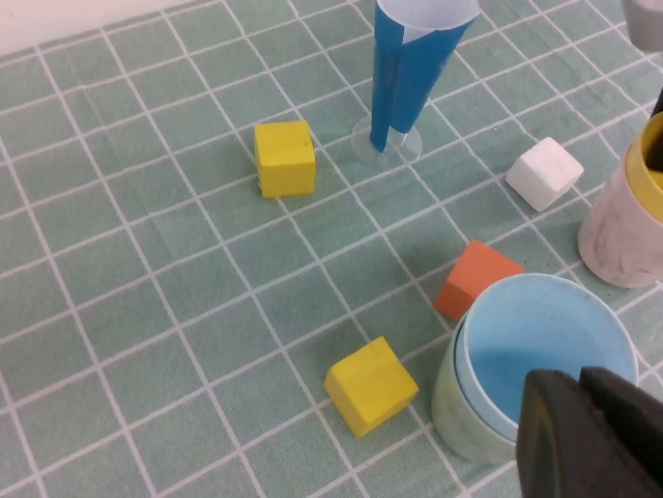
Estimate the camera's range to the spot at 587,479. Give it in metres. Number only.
0.078
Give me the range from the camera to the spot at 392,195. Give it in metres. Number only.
0.469
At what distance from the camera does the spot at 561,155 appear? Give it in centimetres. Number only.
46.3
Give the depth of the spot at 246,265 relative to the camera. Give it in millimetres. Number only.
426
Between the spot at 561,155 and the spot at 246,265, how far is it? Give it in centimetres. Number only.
24.2
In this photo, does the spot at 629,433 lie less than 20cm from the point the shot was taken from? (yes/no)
Yes
